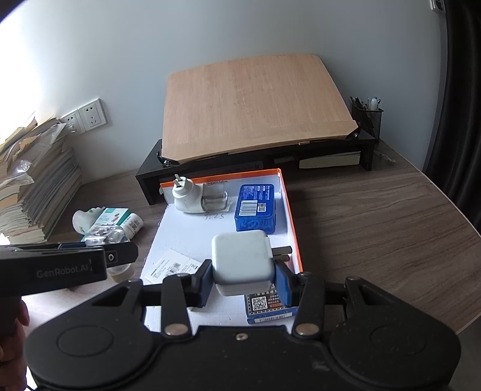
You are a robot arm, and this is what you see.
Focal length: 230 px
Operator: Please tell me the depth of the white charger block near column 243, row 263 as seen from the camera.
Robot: 12.8 centimetres
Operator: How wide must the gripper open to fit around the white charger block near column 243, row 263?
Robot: 3.5 centimetres
